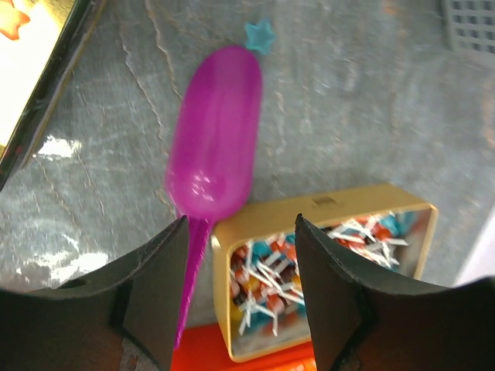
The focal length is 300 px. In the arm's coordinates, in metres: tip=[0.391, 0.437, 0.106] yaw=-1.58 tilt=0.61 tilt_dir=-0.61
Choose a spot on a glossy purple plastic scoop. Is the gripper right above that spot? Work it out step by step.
Glossy purple plastic scoop: pixel (209, 174)
Where the gripper would land: (214, 192)
Gap right in the image ≈ -0.002 m
Gap up in the image ≈ 0.012 m
Image right, in the arm's axes = (cos(yaw), sin(yaw)) = (cos(-1.58), sin(-1.58)) = (-0.009, -1.000)
Image up, in the arm's axes = (-sin(yaw), cos(yaw)) = (1.000, -0.009)
Move = gap right * image right + gap up * image up = -0.002 * (-0.009, -1.000) + 0.012 * (1.000, -0.009) = (0.012, 0.002) m
Goal = tip + move = (0.391, 0.437) + (0.012, 0.002) = (0.403, 0.439) m
Length of the move = sqrt(0.012^2 + 0.002^2) = 0.012 m
Lined up (within 0.02 m)? 0.012 < 0.02, so yes
